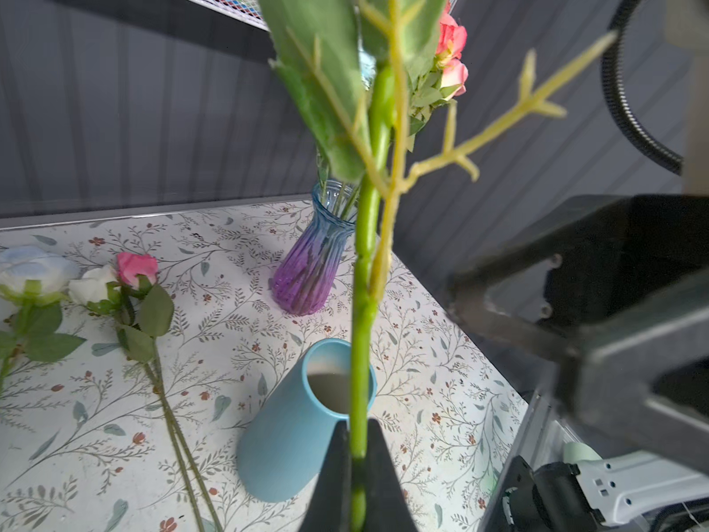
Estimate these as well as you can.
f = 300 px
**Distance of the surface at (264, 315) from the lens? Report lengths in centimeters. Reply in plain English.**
In this image, the depth of the surface at (264, 315) is roughly 52 centimeters.

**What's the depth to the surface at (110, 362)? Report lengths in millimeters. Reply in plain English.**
The range from the camera to the surface at (110, 362) is 376 millimeters.

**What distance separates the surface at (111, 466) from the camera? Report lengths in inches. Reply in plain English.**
From where the picture was taken, the surface at (111, 466) is about 12 inches away.

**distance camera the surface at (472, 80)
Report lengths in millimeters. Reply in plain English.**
From the lens, the surface at (472, 80) is about 675 millimeters away.

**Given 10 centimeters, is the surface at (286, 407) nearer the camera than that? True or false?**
False

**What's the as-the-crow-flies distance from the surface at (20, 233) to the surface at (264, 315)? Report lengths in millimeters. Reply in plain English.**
The estimated distance from the surface at (264, 315) to the surface at (20, 233) is 355 millimeters.

